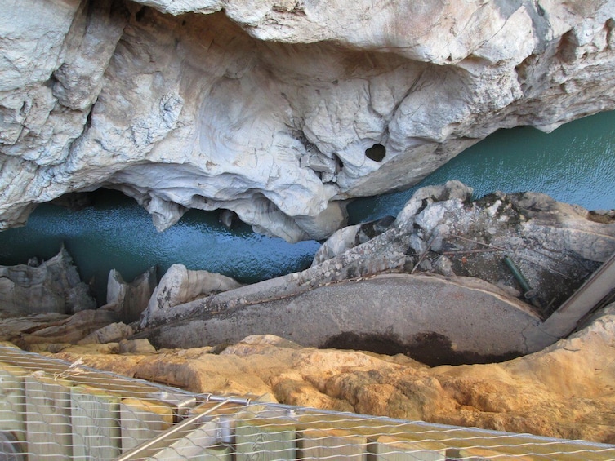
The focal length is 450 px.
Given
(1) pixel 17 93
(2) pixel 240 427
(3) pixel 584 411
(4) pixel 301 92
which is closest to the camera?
(2) pixel 240 427

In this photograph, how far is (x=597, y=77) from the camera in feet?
15.1

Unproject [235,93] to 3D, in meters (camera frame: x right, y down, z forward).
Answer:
(-0.78, -1.49, 4.90)

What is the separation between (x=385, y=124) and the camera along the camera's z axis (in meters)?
5.10

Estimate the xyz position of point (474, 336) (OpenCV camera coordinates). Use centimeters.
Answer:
(132, 84, 355)

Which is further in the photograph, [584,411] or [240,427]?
[584,411]

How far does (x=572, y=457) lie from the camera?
5.12 feet

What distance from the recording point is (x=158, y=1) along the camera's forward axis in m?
2.78

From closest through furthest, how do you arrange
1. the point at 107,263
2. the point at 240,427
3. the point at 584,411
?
the point at 240,427
the point at 584,411
the point at 107,263

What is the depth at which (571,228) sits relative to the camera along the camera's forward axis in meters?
3.88

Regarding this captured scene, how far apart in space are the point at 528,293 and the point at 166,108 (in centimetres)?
352

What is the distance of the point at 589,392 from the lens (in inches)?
103

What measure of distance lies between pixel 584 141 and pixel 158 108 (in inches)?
205

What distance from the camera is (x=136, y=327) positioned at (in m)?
5.60

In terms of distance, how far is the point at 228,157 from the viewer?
5.24 metres

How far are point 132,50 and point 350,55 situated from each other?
1.96 metres

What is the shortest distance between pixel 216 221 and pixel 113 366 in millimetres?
4162

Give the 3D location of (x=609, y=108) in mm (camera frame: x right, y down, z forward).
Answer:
(3582, -1452, 5322)

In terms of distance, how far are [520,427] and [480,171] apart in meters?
4.50

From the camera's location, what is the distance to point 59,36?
9.79 ft

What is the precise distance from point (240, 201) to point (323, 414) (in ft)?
15.3

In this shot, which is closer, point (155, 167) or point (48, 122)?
point (48, 122)

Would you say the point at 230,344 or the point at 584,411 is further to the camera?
the point at 230,344
